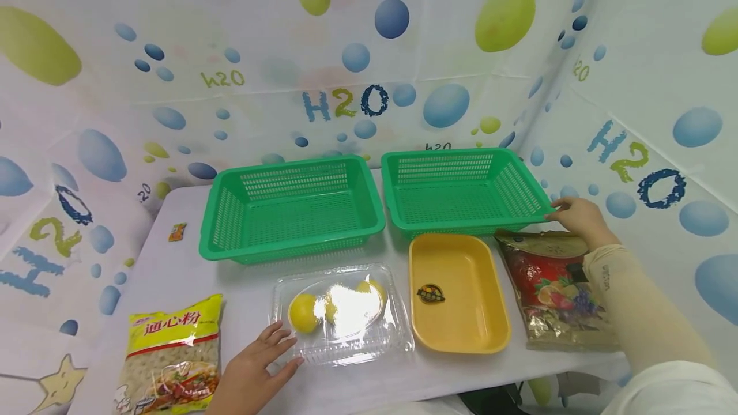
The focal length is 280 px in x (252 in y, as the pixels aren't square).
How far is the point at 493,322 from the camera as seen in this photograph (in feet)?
1.678

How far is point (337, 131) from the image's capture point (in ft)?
2.352

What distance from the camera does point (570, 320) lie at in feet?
1.616

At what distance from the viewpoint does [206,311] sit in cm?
48.4

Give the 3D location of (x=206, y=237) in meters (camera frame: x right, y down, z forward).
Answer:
(-0.314, 0.064, 0.508)

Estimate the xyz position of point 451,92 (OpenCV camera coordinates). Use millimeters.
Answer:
(181, -310, 674)

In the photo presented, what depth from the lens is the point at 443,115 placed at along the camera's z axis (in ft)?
2.370

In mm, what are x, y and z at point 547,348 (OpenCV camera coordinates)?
(291, 269, 472)

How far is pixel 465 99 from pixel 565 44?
231mm

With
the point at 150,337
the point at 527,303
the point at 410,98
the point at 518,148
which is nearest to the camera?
the point at 150,337

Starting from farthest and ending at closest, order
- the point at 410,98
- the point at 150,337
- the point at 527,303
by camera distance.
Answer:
the point at 410,98
the point at 527,303
the point at 150,337

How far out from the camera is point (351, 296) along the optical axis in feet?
1.640

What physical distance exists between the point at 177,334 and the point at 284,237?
0.858 ft

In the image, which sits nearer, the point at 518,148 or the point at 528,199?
the point at 528,199

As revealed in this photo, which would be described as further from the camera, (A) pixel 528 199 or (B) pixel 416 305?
(A) pixel 528 199

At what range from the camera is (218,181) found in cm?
60.4

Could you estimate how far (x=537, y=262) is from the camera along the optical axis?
555 mm

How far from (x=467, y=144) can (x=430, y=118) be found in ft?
0.532

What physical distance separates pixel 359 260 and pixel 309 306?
156mm

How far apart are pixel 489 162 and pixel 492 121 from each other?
0.130 metres

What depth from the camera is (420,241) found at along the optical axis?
60.7 cm

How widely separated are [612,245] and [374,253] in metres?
0.413

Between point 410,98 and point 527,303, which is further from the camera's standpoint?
point 410,98
